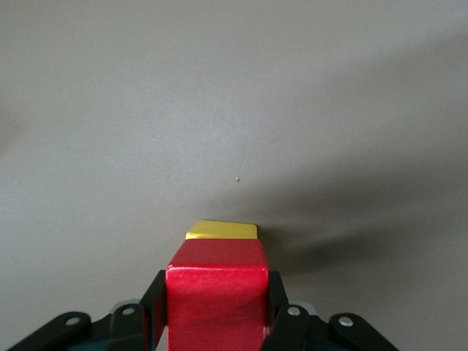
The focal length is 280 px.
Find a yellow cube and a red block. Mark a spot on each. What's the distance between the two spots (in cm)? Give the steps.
Yellow cube: at (221, 230), depth ≈ 21.4 cm
Red block: at (215, 296), depth ≈ 13.7 cm
Difference in the image plane ≈ 1.8 cm
Depth difference = 21.4 - 13.7 = 7.7 cm
Distance = √(difference in the image plane² + depth difference²) = √(1.8² + 7.7²) = 7.9 cm
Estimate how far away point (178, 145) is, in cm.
23.6
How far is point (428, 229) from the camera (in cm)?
23.0
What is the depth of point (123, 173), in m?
0.241
